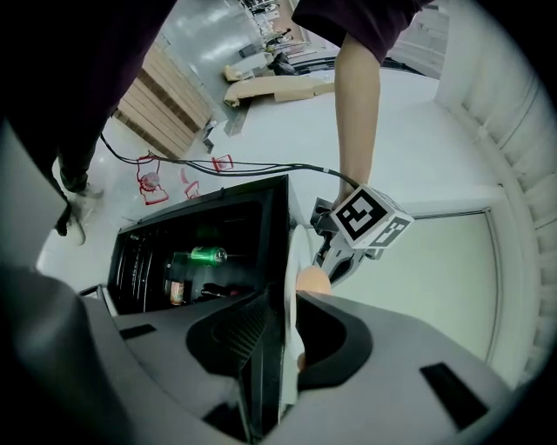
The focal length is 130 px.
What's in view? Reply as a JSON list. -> ["black open box", "green can or bottle", "black cable", "cube with black and white markers", "gripper", "person's arm", "cardboard", "white plate-like object"]
Give me the range from the camera to the spot at pixel (x=369, y=273). -> 0.647 m or so.
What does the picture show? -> A wrist or hand-held camera view of a gripper by a black open box with a few items inside, while a person's arm holds another device with a marker cube.
please estimate depth for the green can at (x=206, y=255) -> Maybe 0.384 m.
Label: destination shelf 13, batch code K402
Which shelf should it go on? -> Shelf 13
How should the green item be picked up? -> Reach in from above the box's open top, grip it gently around its sides, and lift it clear of the rim.
